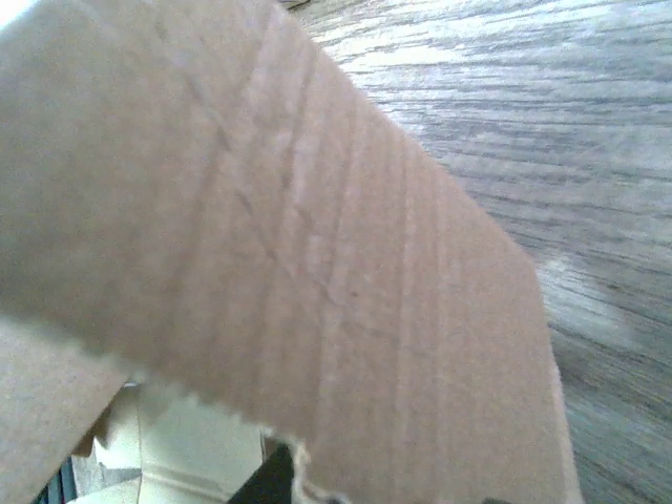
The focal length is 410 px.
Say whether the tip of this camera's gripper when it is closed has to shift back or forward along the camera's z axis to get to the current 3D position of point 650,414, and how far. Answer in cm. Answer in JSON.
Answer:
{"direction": "back", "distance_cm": 1.9}

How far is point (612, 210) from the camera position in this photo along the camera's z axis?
0.295 feet

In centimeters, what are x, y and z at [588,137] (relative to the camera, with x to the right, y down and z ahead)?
(6.1, -2.8, 9.8)

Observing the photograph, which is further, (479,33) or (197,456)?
(197,456)

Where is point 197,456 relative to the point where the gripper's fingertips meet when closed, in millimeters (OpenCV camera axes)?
(-60, 53, 79)

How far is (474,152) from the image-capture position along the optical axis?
12.1 cm

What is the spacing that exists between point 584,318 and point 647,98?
0.169 feet

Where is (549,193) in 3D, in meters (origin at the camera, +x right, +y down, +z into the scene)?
(0.054, -0.014, 0.101)

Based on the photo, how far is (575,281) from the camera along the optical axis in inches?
3.61

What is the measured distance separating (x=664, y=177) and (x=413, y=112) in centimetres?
8.0

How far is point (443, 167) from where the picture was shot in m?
0.128

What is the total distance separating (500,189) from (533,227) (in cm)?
1.5

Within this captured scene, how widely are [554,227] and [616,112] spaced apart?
0.030m

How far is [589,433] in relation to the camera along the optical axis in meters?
0.082

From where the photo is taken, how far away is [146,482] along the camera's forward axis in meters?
0.201

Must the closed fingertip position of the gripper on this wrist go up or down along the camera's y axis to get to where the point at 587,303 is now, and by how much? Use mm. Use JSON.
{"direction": "up", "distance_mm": 23}

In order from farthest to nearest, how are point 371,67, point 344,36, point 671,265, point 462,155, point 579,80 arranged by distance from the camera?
point 344,36
point 371,67
point 462,155
point 579,80
point 671,265

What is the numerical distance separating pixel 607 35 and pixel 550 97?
18 millimetres

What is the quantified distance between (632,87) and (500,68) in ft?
0.125

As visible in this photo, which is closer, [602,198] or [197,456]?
[602,198]

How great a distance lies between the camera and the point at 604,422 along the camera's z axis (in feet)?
0.266

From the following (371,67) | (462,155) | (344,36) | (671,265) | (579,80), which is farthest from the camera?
(344,36)

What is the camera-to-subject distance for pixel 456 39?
0.453 ft

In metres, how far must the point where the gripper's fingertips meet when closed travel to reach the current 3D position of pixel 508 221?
0.063

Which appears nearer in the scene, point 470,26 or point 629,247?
point 629,247

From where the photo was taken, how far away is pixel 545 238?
99 mm

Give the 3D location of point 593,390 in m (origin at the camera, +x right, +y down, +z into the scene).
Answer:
(0.054, 0.029, 0.084)
